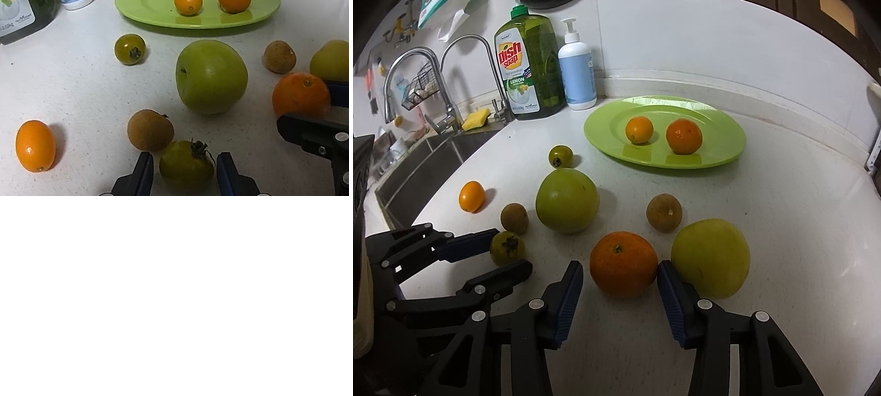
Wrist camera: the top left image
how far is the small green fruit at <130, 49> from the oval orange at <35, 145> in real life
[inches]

The distance of the oval orange at <35, 145> from the small green fruit at <130, 49> is about 4.3 inches.

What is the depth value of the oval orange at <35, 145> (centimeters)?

Measured from the camera, the oval orange at <35, 145> is 11.5 centimeters away.

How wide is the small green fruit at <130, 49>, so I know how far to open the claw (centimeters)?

The real width of the small green fruit at <130, 49> is roughly 2.8 centimeters.

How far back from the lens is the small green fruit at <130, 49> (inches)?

The camera sees the small green fruit at <130, 49> at a depth of 7.1 inches.

